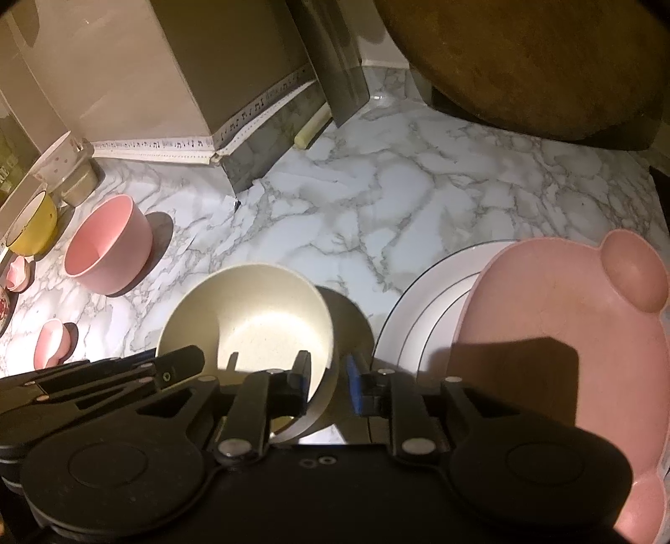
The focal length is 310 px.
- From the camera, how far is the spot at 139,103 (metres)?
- 0.263 m
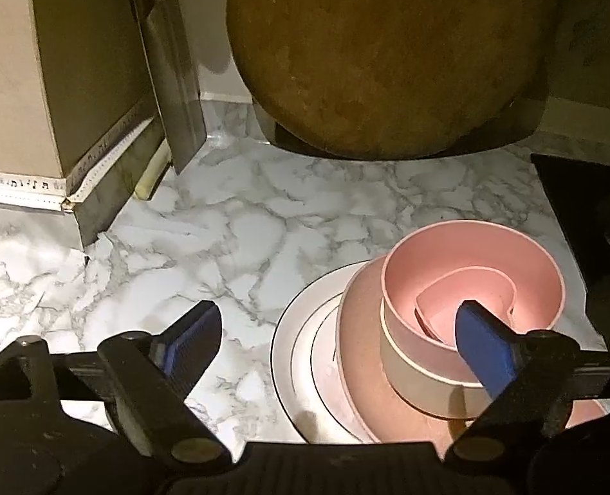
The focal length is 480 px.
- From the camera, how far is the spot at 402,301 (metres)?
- 0.298 m
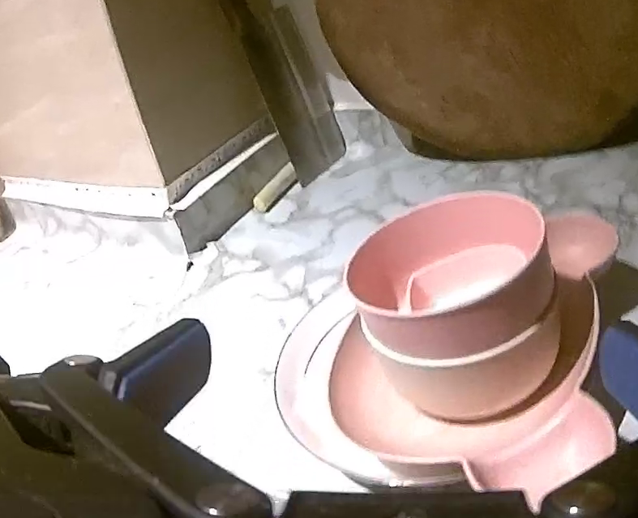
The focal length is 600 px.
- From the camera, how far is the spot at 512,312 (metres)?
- 0.276 m
